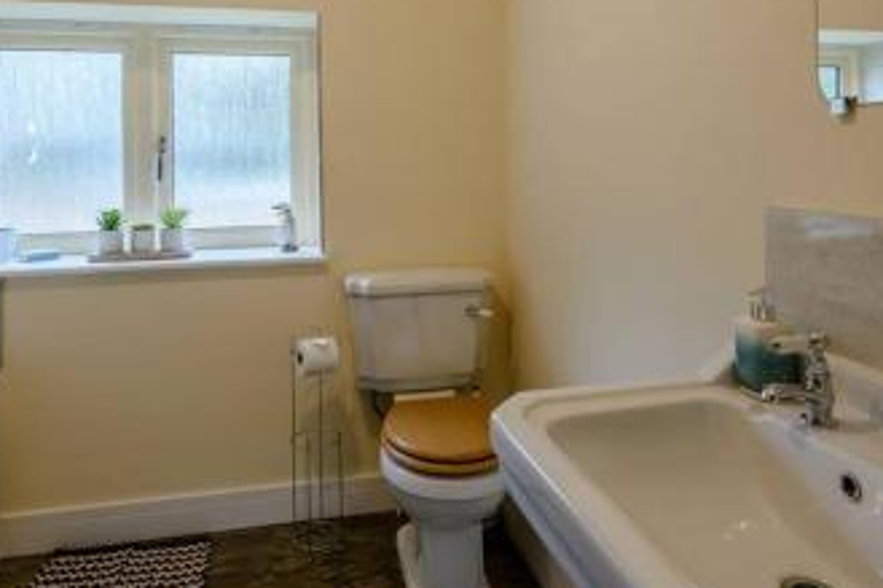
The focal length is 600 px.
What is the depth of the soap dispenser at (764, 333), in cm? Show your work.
Opposite edges: (761, 287), (761, 390)
Physical span ≈ 15.8 cm
Span in the image = 390 - 287 = 103 px
Distance = focal length · physical span / span in the image = 600 · 15.8 / 103 = 92.0 cm
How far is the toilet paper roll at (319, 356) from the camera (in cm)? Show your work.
Opposite edges: (293, 356), (339, 356)
Physical span ≈ 14.5 cm
Span in the image = 339 - 293 = 46 px
Distance = focal length · physical span / span in the image = 600 · 14.5 / 46 = 189.1 cm
